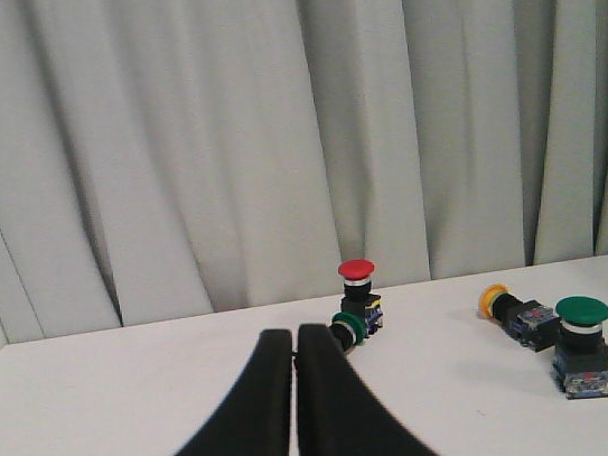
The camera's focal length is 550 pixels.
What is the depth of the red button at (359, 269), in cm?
56.6
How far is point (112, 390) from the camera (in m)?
0.550
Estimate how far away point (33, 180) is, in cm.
60.3
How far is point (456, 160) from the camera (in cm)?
63.3
